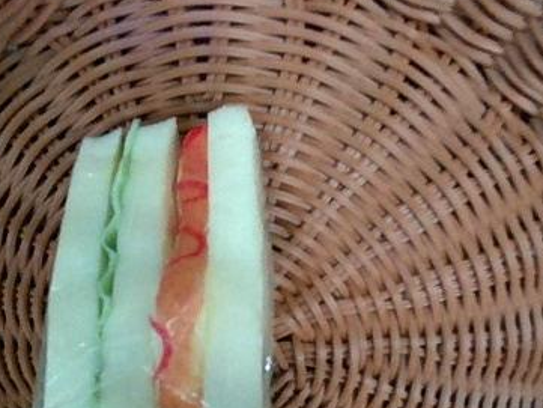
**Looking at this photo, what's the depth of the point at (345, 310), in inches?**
Looks like 7.1 inches.

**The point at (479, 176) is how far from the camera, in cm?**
Estimated at 17.1 centimeters.

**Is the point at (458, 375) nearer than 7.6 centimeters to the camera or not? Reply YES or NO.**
NO.

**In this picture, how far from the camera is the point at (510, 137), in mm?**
I'd say 171 millimeters.

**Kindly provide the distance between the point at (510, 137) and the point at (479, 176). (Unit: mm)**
Best guess: 14 millimeters.

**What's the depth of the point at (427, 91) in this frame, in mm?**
170 millimeters from the camera.

